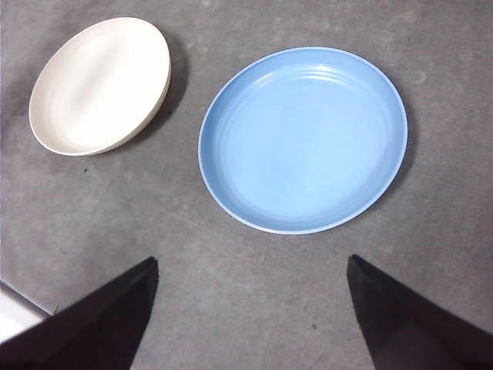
Would pulling the pale strip to the right bring it closer to the centre of the photo?
Answer:
Yes.
In a top-bottom mirrored copy of this photo, which side shows the pale strip, right or left?
Answer:
Left.
Measured horizontally, which side edge of the photo is a longer distance from the white plate at [100, 85]: right or left?
Answer:
Right.
